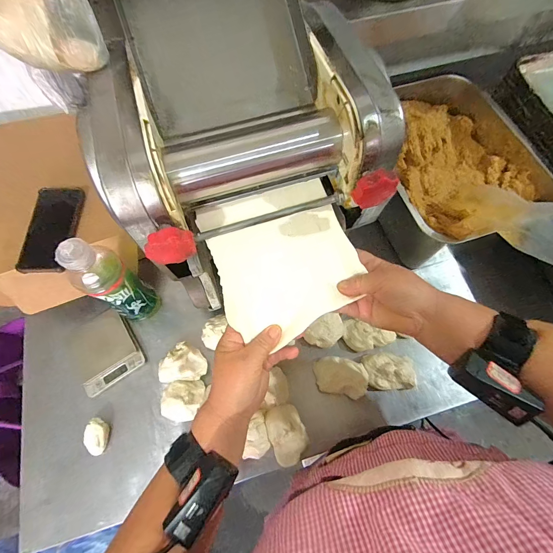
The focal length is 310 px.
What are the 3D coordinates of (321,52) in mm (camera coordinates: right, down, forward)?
(45, -227, 319)

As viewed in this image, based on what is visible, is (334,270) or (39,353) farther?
(39,353)

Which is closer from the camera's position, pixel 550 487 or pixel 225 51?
pixel 550 487

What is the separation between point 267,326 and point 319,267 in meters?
0.09

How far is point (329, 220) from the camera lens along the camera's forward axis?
0.38m

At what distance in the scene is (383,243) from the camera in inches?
25.46

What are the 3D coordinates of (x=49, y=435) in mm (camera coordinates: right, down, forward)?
(-371, 260, 515)

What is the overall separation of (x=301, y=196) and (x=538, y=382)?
30.2cm

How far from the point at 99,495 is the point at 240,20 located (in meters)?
0.68

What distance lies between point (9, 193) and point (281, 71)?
590 millimetres

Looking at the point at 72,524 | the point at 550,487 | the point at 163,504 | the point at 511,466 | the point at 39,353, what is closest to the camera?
the point at 550,487

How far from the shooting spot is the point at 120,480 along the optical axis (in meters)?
0.49

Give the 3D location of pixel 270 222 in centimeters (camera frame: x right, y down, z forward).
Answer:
(-0.8, -6.6, 38.5)

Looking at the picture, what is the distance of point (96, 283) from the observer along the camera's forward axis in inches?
17.23

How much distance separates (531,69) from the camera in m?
0.59

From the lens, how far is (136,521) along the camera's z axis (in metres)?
0.30

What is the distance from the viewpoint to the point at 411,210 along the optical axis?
499 millimetres

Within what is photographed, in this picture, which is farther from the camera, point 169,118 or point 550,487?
point 169,118

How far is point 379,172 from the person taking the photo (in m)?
0.30

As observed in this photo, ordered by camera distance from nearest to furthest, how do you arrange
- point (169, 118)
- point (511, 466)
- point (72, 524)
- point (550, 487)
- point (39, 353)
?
point (550, 487) < point (511, 466) < point (169, 118) < point (72, 524) < point (39, 353)

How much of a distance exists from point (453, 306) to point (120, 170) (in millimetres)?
345

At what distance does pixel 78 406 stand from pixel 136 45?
53.9 cm

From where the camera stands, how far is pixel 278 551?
0.768 ft
